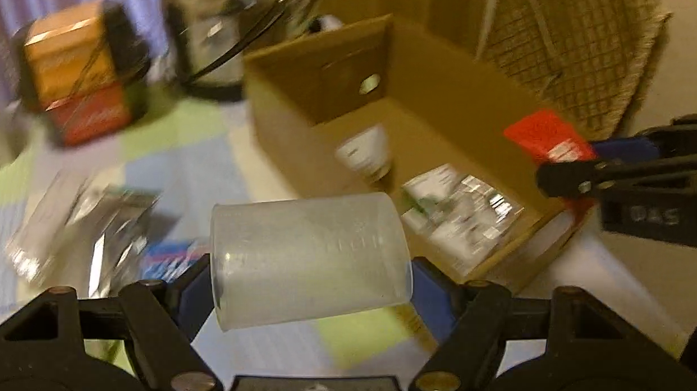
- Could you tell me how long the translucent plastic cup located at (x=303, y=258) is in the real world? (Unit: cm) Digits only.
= 6.9
